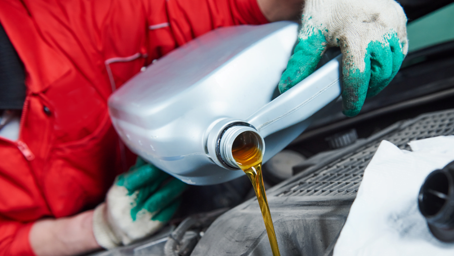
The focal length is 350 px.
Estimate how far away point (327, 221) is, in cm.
30.0
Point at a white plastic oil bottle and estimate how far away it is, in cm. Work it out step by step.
Position in the image: (220, 100)
Opposite edges: (119, 133), (339, 59)
Size in the image = √((339 − 119)² + (133 − 59)²) = 232 px
Physical size ≈ 24.6 cm
Depth = focal length × physical size ÷ size in the image = 350 × 24.6 ÷ 232 = 37.1 cm
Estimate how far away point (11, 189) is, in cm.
51.7
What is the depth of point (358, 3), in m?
0.38
